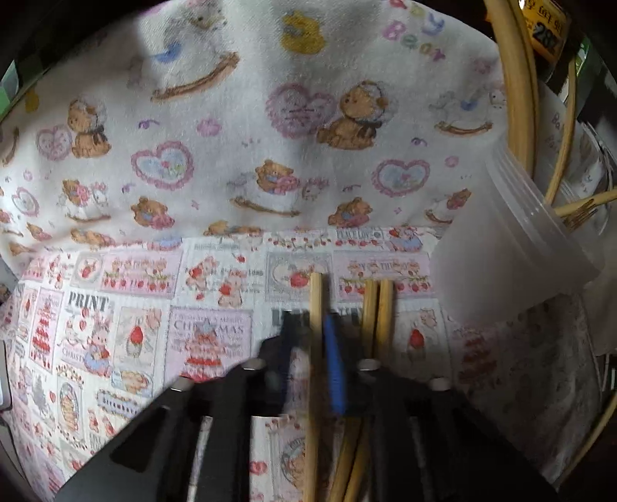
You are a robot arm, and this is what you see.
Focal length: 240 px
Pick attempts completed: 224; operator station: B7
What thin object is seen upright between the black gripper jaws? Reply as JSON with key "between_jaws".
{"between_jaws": "wooden stick"}
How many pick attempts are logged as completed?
224 pick attempts have been completed.
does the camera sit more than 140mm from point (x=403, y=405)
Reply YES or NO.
NO.
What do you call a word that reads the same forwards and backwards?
a palindrome
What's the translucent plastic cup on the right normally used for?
holding drinks or small items
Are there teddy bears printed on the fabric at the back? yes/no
Yes, there are.
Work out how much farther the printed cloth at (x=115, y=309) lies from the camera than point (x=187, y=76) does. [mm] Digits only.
61
